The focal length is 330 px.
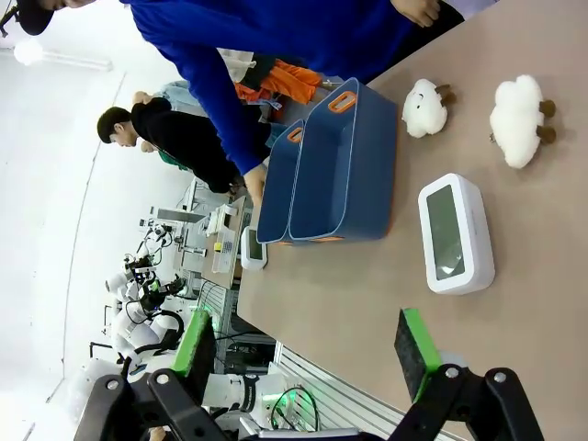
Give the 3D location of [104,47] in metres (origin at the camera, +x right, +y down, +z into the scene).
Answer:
(-2.712, -2.556, 3.684)

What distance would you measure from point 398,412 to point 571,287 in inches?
18.28

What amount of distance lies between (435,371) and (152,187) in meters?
4.72

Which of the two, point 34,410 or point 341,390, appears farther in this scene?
point 34,410

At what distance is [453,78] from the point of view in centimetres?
43.5

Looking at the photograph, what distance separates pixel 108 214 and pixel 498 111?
14.924ft

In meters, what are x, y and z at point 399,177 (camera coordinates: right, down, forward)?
(0.171, -0.081, 0.523)

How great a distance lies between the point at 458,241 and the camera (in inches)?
13.34

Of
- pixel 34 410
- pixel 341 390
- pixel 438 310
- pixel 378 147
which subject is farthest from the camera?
pixel 34 410

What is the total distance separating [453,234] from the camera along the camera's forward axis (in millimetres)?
348

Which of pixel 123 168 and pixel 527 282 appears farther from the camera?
pixel 123 168

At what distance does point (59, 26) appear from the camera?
3079 mm

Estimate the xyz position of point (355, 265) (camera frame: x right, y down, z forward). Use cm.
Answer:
(10.8, 7.0, 58.8)

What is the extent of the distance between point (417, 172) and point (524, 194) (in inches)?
7.60

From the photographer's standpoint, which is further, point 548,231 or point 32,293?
point 32,293

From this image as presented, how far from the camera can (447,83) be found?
17.49 inches

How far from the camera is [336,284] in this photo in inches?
24.90

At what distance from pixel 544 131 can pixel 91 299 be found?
182.30 inches

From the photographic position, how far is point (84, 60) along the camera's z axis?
147.48 inches

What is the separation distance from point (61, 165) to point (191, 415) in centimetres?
482.0

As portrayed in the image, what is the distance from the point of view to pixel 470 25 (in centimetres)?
40.3

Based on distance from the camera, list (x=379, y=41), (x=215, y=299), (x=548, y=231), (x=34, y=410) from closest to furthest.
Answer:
(x=548, y=231) → (x=379, y=41) → (x=215, y=299) → (x=34, y=410)

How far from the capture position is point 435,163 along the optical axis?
0.45 metres
